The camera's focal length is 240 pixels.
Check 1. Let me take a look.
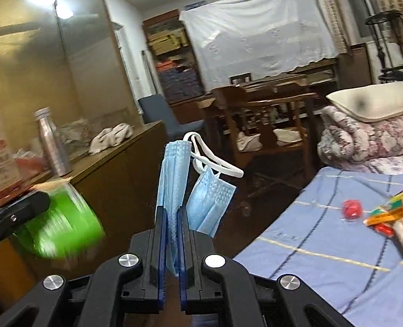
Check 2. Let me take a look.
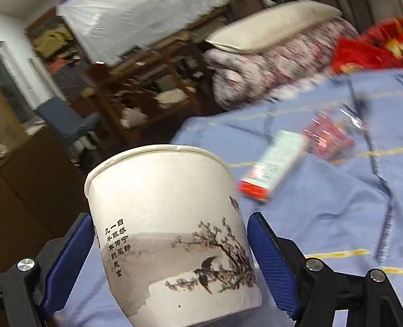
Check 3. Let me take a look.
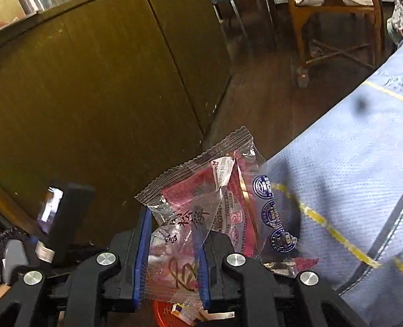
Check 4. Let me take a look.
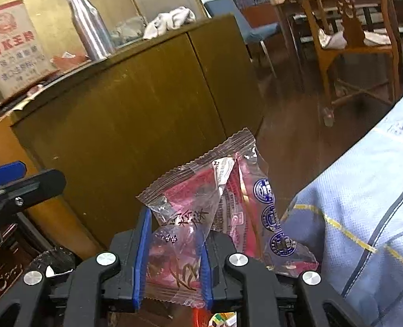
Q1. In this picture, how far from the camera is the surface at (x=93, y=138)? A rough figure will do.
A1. 0.4 m

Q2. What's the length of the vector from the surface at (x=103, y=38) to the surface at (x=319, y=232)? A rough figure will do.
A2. 0.6 m

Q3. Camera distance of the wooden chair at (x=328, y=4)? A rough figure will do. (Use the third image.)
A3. 0.7 m

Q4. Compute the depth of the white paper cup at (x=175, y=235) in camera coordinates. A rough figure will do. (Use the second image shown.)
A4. 0.1 m

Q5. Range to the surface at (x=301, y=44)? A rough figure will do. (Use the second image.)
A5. 1.0 m

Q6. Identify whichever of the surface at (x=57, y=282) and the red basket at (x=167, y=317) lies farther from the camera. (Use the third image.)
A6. the red basket at (x=167, y=317)

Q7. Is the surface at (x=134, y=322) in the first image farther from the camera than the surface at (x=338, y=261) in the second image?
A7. yes

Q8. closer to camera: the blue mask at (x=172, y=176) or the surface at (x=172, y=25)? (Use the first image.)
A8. the blue mask at (x=172, y=176)

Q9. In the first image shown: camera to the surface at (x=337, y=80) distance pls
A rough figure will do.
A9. 2.9 m

